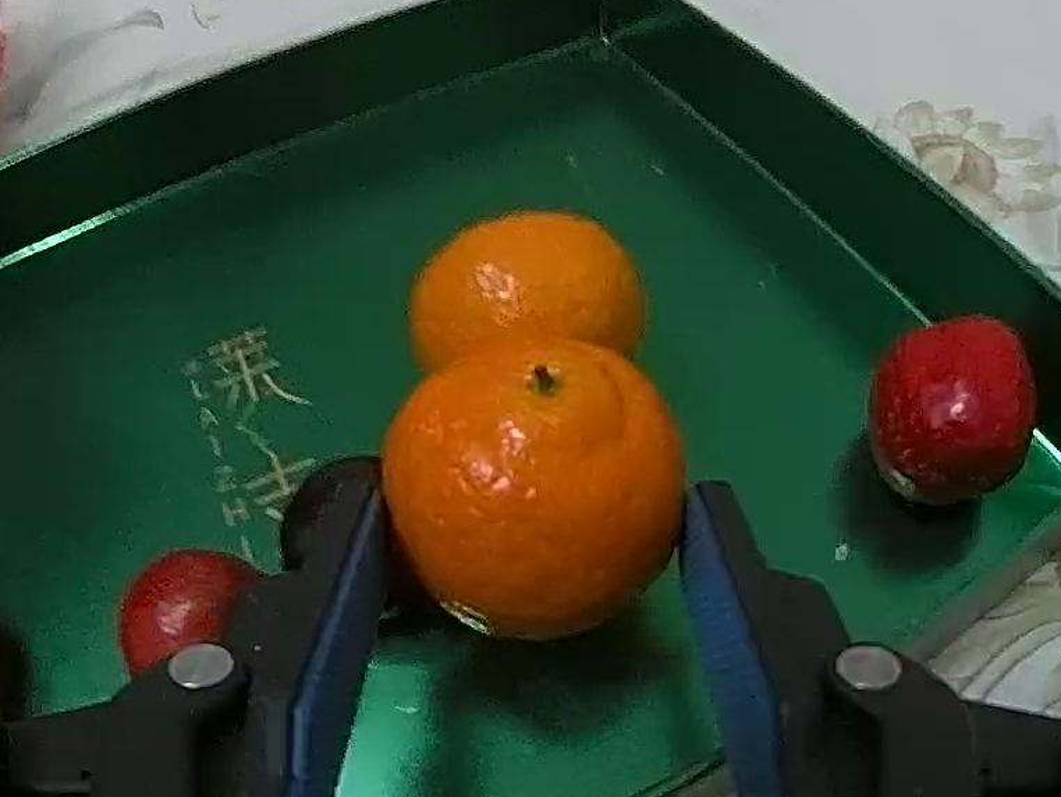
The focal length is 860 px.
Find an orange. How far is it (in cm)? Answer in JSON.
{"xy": [529, 467], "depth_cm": 10.6}
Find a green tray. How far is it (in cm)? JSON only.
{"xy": [151, 316], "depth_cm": 20.7}
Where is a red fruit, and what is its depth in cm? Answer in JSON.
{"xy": [955, 392], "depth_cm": 13.7}
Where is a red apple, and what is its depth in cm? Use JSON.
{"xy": [181, 599], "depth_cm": 11.8}
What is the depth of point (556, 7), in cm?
27.1
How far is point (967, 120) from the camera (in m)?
0.22
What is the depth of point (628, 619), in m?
0.14
